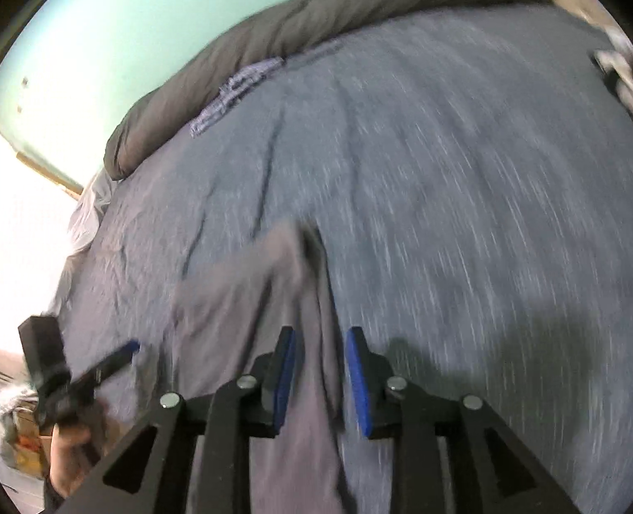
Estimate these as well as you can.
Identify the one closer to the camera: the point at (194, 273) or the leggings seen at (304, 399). the leggings seen at (304, 399)
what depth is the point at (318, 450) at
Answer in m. 0.138m
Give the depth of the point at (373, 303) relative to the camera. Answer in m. 0.172m
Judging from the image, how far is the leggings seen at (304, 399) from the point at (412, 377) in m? 0.076m
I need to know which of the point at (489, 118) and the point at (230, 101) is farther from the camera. the point at (230, 101)
